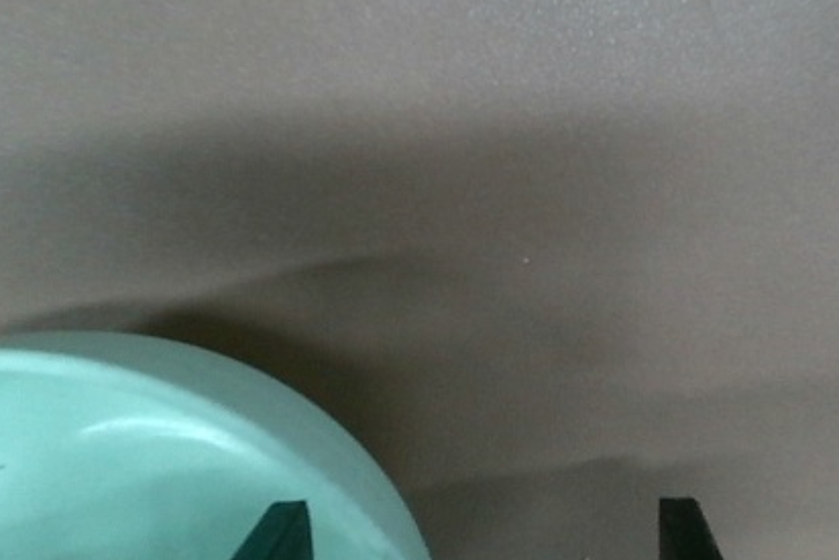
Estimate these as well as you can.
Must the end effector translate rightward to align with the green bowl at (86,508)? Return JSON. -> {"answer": false}
